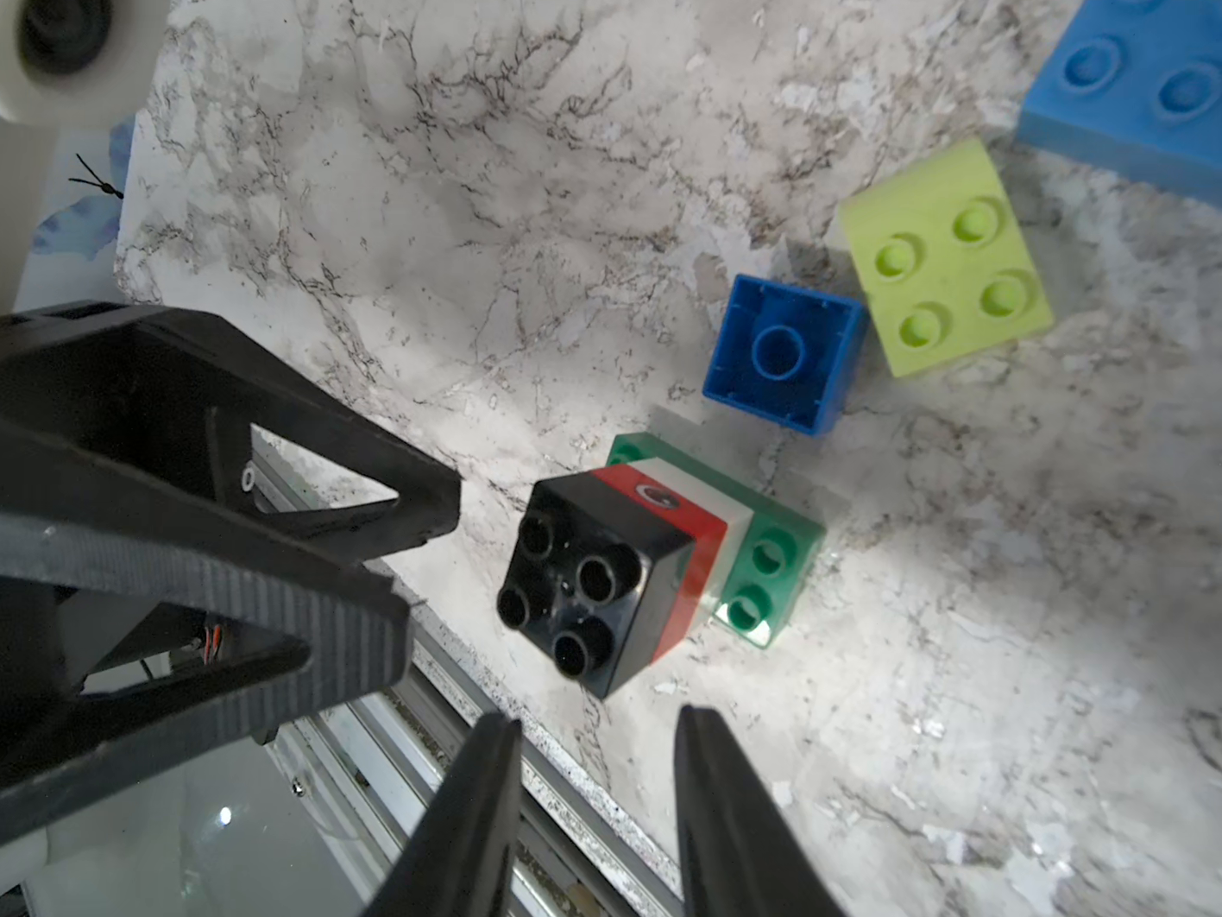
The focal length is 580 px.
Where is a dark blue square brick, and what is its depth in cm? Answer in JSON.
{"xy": [793, 333], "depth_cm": 14.7}
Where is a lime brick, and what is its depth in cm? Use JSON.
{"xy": [942, 262], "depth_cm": 13.0}
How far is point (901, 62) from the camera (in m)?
0.152
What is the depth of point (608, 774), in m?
0.208
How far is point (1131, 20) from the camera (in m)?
0.112
